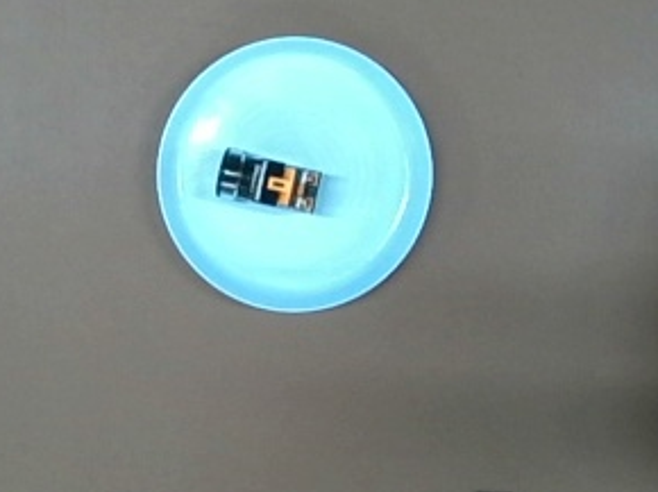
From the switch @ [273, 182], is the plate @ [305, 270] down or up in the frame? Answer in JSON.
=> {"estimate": "down"}
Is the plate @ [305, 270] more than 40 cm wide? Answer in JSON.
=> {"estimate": false}
